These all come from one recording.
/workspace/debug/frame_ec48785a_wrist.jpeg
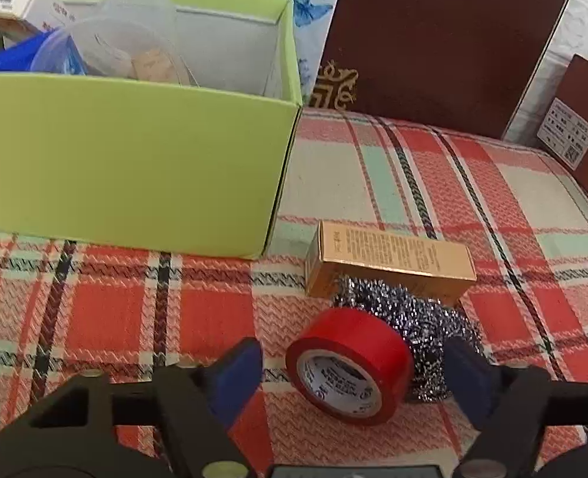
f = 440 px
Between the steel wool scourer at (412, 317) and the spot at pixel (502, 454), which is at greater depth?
the steel wool scourer at (412, 317)
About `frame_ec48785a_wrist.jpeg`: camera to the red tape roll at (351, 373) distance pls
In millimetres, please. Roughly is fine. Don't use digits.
one hundred fifty-four millimetres
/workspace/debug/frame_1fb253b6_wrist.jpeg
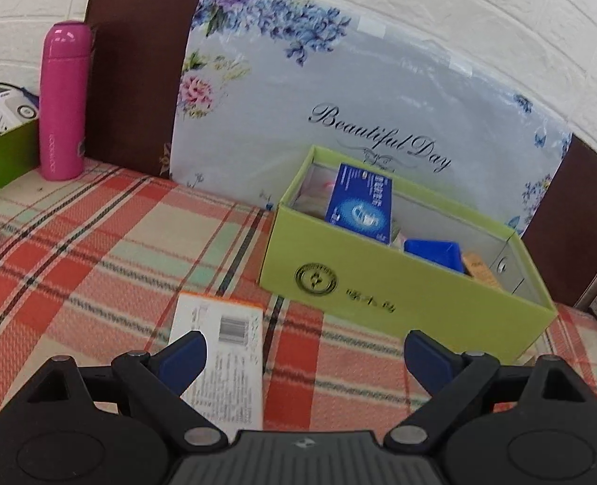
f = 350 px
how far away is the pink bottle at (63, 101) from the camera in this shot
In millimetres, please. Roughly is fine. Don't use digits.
three hundred fifteen millimetres
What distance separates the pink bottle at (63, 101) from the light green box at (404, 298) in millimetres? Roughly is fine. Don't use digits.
four hundred twenty-one millimetres
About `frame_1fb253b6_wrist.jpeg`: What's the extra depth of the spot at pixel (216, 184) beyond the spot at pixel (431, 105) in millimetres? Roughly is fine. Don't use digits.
eighty-three millimetres
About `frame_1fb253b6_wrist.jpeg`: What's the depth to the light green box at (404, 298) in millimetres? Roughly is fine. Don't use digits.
two hundred eighty-two millimetres
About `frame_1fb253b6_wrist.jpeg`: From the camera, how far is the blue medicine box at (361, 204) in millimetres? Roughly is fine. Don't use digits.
three hundred four millimetres
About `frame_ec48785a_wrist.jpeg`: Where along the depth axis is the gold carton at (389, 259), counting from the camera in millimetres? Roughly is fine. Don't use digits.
one hundred ninety-eight millimetres
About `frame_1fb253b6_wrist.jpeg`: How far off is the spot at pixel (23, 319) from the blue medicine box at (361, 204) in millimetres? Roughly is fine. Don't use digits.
three hundred millimetres
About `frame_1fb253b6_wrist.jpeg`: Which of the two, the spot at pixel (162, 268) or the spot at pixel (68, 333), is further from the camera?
the spot at pixel (162, 268)
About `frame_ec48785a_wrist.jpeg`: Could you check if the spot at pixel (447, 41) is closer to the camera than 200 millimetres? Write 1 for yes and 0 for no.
0
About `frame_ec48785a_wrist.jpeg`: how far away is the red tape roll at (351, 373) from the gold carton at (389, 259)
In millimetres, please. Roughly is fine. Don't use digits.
sixty-four millimetres
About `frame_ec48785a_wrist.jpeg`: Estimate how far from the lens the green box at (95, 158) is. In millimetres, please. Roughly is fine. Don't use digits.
one hundred sixty-three millimetres
